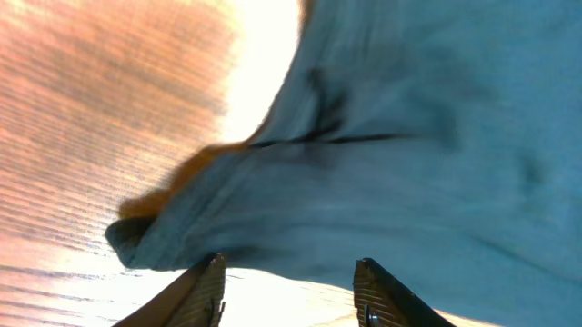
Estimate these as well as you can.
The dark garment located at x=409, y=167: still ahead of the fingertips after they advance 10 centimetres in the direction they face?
Nope.

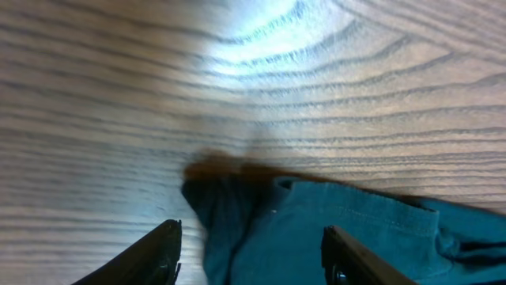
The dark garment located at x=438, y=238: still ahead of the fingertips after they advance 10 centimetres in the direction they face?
Nope.

